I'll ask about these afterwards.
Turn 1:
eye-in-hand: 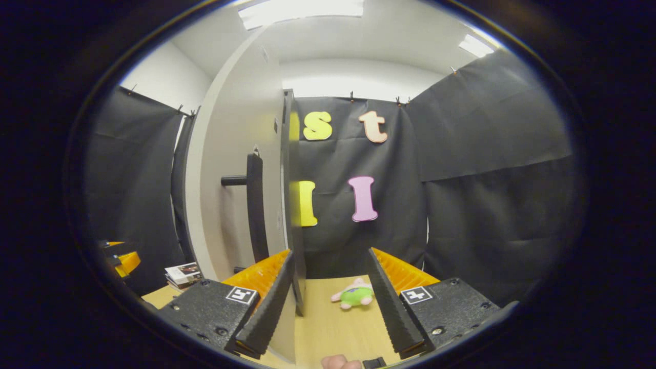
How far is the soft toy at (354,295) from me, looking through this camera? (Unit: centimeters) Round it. 58 cm
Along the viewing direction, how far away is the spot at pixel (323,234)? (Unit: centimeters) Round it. 102 cm
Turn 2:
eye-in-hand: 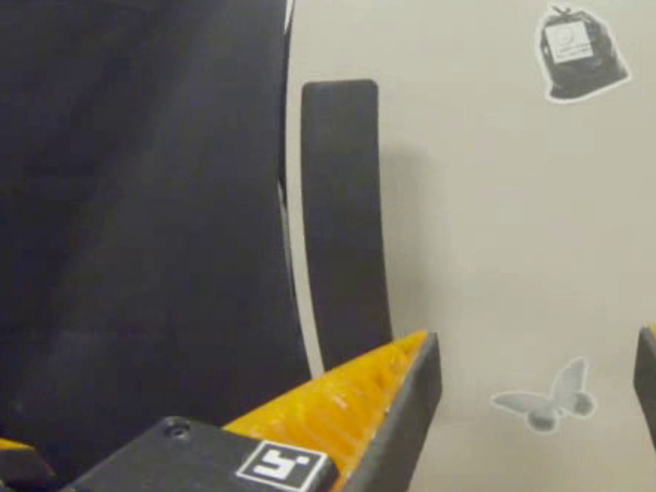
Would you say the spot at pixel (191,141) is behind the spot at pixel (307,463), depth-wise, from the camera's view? yep
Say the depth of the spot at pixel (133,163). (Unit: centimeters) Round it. 113 cm
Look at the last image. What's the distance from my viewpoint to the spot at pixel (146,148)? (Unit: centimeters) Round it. 111 cm
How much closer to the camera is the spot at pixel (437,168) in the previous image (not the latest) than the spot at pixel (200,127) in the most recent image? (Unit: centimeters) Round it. 18 cm
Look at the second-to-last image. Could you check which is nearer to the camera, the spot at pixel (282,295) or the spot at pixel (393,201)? the spot at pixel (282,295)
